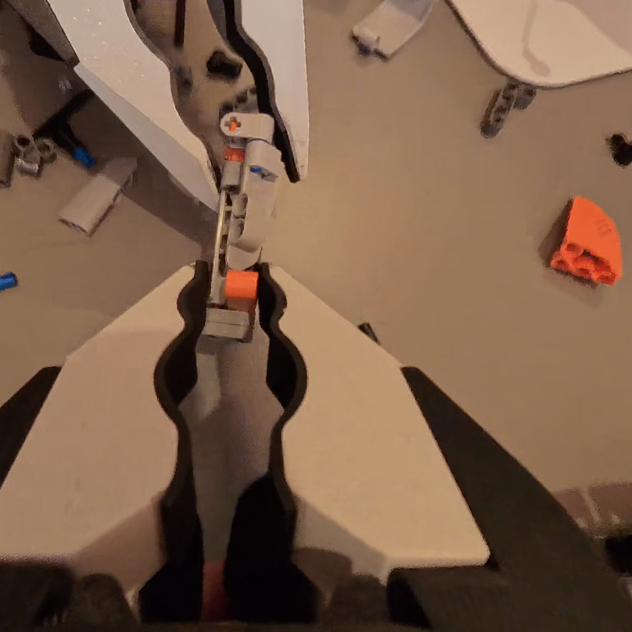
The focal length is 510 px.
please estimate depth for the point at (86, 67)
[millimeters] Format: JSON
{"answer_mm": 134}
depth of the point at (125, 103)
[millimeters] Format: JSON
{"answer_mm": 141}
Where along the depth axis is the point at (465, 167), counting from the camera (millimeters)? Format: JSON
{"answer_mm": 243}
